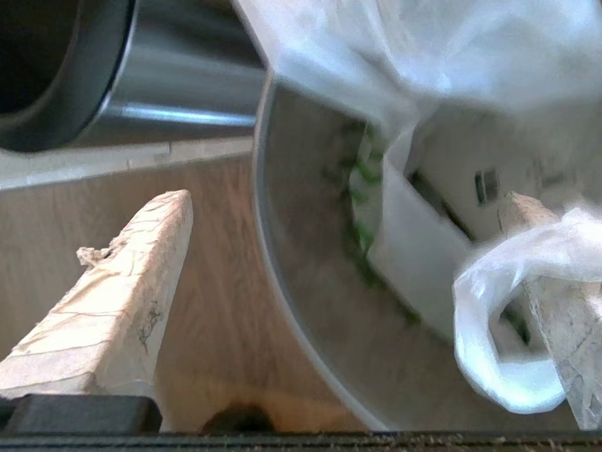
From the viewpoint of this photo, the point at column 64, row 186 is 0.758 meters away.
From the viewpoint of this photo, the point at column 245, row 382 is 0.652 meters away.
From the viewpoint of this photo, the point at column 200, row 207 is 0.604 meters away.
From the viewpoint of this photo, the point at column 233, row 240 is 0.585 meters away.
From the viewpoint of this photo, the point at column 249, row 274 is 0.588 meters away.
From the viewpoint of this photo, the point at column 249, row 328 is 0.616 meters away.
